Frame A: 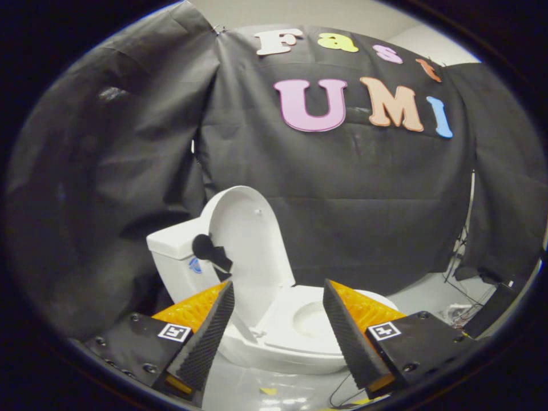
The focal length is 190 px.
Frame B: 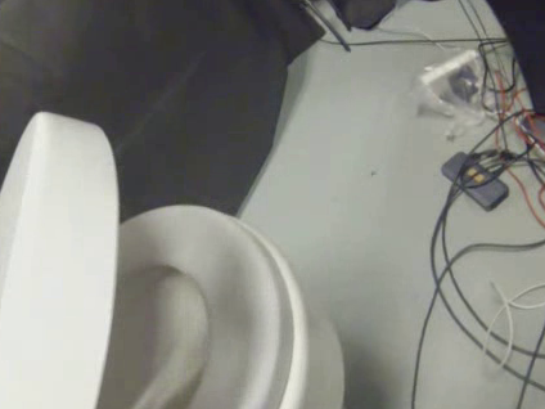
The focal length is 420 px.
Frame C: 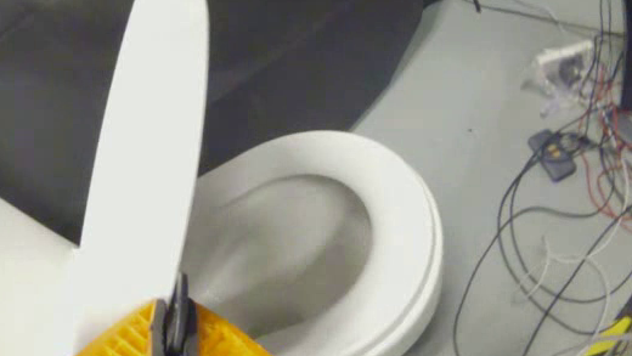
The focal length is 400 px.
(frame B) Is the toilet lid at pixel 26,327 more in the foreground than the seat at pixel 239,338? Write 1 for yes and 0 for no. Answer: 1
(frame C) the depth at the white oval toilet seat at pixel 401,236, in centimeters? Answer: 33.1 cm
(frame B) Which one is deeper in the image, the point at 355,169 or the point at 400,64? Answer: the point at 400,64
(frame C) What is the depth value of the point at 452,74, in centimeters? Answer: 104.2 cm
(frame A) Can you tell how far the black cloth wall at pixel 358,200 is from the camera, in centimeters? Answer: 75.2 cm
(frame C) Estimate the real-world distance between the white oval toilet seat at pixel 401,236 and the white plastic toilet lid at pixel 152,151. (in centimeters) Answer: 25.2 cm
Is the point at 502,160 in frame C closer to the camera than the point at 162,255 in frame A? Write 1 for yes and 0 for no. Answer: 0
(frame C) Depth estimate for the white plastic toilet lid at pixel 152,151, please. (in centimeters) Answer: 12.4 cm
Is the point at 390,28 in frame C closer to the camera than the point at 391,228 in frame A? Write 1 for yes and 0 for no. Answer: 0
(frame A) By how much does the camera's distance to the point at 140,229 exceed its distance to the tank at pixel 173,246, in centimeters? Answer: 17.4 cm
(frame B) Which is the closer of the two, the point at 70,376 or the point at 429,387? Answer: the point at 70,376
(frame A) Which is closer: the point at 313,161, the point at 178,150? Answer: the point at 178,150
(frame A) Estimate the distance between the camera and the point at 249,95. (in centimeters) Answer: 71.2 cm
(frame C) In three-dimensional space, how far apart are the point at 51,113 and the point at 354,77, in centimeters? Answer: 67.6 cm
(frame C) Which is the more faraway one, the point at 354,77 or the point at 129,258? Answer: the point at 354,77
